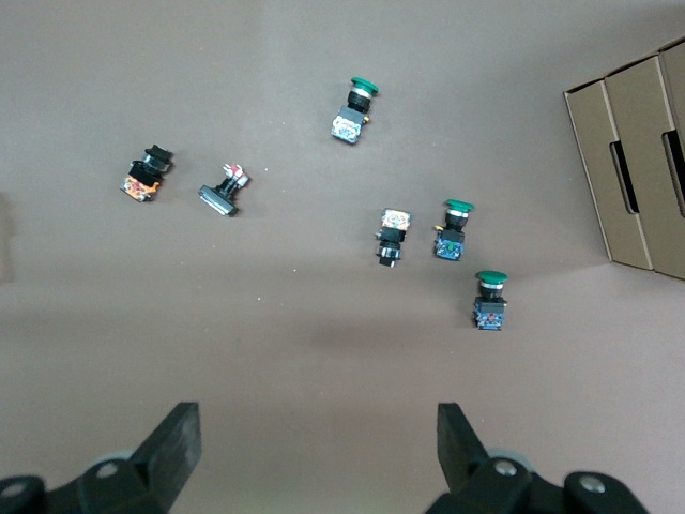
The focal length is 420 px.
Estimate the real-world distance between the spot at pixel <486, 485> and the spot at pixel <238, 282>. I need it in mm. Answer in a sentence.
The spot at pixel <486, 485> and the spot at pixel <238, 282> sit about 536 millimeters from each other.
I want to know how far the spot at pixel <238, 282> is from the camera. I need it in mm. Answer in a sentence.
The spot at pixel <238, 282> has a depth from the camera of 599 millimeters.
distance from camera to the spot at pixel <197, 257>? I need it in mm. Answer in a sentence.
The spot at pixel <197, 257> has a depth from the camera of 595 millimeters.
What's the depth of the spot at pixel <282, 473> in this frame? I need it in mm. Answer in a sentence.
Relative to the camera, the spot at pixel <282, 473> sits at a depth of 652 millimeters.
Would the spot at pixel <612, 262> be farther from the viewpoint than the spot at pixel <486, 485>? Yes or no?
yes
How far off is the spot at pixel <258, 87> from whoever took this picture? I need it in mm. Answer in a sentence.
Along the camera's viewing axis, the spot at pixel <258, 87> is 552 millimeters out.
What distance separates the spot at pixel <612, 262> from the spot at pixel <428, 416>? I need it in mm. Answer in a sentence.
The actual distance between the spot at pixel <612, 262> and the spot at pixel <428, 416> is close to 347 millimeters.
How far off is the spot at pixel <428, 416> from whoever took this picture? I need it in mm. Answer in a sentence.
The spot at pixel <428, 416> appears at a camera distance of 628 millimeters.
